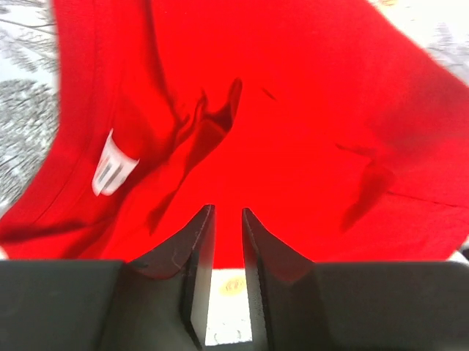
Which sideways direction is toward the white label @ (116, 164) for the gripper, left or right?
left
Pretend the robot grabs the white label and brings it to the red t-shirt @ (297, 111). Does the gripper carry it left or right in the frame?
right
